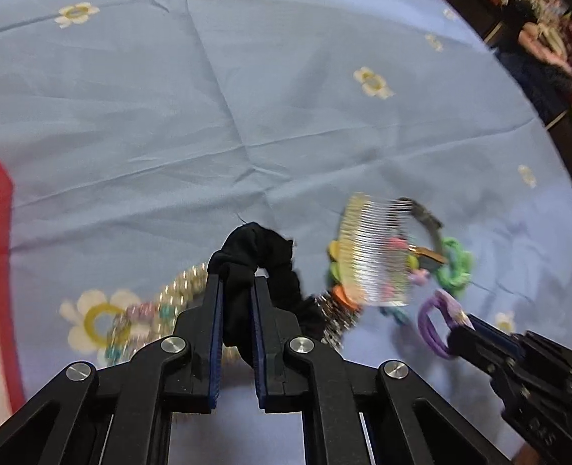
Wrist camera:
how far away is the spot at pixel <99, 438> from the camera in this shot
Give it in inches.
2.2 in, roughly.

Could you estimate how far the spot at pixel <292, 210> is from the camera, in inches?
The camera is 8.3 in from the spot at pixel <292, 210>.

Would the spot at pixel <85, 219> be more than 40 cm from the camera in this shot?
nope

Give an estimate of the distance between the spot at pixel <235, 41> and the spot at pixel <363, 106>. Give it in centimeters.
I get 14.1 cm.

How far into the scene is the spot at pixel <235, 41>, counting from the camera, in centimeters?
Its depth is about 25.4 cm.

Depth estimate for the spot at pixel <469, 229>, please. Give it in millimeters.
About 279 mm from the camera.

